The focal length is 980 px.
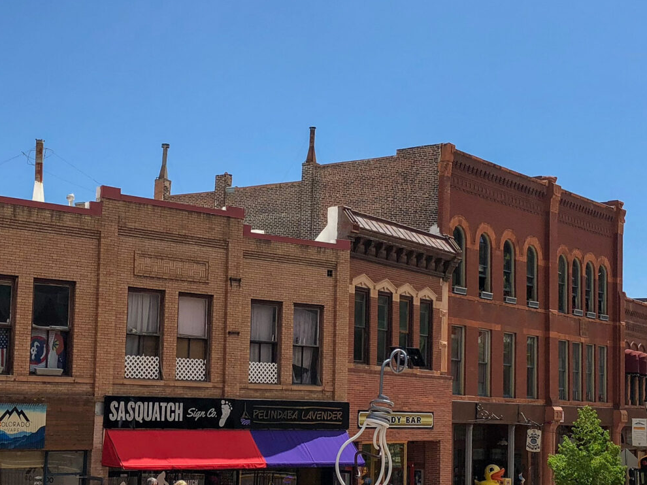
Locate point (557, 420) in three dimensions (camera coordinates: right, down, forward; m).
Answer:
(10.13, 7.73, 42.21)

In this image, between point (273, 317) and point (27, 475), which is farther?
point (273, 317)

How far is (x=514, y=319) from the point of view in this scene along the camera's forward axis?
134ft

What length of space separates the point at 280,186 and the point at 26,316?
18.7m

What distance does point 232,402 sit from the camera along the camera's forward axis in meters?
26.8

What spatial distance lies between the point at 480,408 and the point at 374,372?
8206 mm

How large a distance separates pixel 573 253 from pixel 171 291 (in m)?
25.1

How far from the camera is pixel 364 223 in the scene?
31673mm

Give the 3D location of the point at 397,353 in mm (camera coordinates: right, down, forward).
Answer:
(2297, 3457, 30165)

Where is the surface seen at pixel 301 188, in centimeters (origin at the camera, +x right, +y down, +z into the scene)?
(-91, -221, 4065)

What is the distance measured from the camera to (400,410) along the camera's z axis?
3258cm

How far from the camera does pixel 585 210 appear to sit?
4724 cm

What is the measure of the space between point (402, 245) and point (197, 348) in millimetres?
9381

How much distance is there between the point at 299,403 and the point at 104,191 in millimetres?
8512

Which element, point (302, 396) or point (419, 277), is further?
point (419, 277)

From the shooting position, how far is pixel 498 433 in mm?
41523

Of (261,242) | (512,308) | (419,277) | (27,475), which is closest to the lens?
(27,475)

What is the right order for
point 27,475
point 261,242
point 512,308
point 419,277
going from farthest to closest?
point 512,308 → point 419,277 → point 261,242 → point 27,475

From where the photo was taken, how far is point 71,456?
79.1 feet

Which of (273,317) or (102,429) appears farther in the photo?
(273,317)

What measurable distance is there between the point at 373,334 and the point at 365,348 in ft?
1.76

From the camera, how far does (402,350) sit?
1103 inches

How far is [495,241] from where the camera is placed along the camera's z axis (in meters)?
40.3
